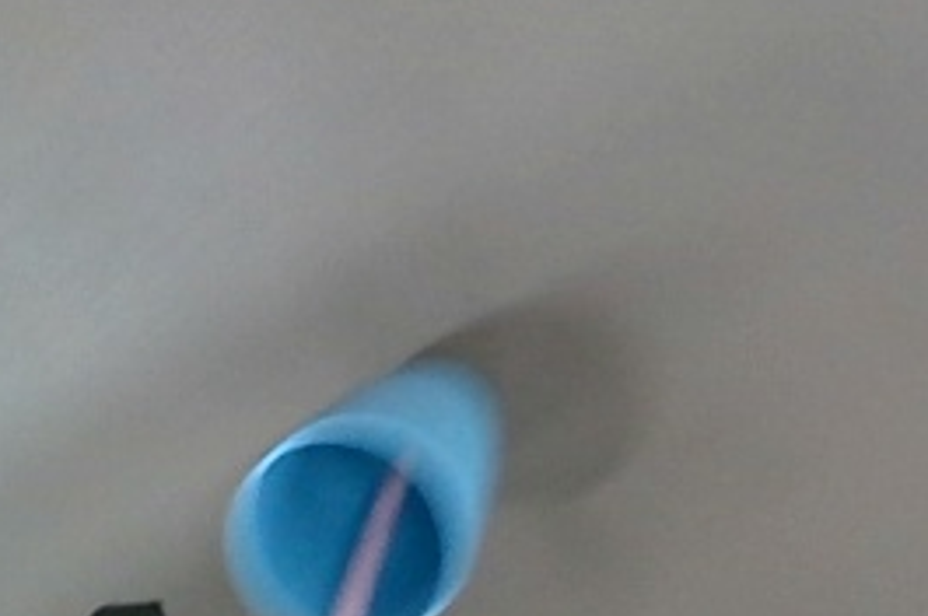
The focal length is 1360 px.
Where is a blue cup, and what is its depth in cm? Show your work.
Location: (425, 418)
Endpoints: (316, 418), (444, 610)
Apparent size = sqrt((444 - 316)^2 + (610 - 418)^2) = 231 px
Actual size: about 7.8 cm
Depth = focal length * actual size / apparent size = 1360 * 7.8 / 231 = 45.9 cm
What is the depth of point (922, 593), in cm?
55.3
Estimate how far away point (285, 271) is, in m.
0.555
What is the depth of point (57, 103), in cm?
55.2
